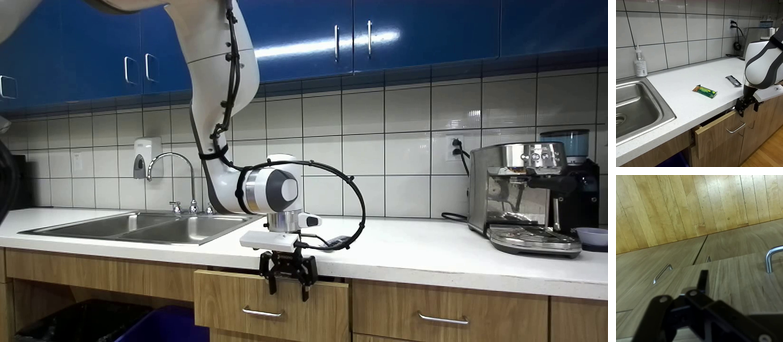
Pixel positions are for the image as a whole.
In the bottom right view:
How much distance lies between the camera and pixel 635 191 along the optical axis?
920 millimetres

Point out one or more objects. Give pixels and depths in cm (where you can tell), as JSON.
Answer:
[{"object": "wooden floor", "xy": [672, 209], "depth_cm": 91.4}, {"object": "drawer", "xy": [740, 279]}]

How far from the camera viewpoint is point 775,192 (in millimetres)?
803

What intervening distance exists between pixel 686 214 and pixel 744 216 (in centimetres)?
30.5

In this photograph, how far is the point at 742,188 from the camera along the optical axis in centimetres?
82.4

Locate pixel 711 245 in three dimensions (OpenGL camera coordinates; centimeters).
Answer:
(4.5, 4.8, -64.0)

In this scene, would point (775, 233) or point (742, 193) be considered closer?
point (775, 233)

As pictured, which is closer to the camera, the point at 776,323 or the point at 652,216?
the point at 776,323

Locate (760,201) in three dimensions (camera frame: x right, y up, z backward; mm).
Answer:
(305, 289, -827)

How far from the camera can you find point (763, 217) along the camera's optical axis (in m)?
0.845

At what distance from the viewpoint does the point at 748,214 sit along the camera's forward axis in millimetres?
854

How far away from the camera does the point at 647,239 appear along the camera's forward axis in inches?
38.87

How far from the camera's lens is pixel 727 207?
861mm

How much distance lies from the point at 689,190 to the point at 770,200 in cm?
41.1

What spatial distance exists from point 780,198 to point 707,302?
872 mm

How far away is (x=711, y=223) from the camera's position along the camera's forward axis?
899mm

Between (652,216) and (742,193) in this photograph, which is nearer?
(742,193)

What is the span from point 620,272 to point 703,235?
0.461 metres
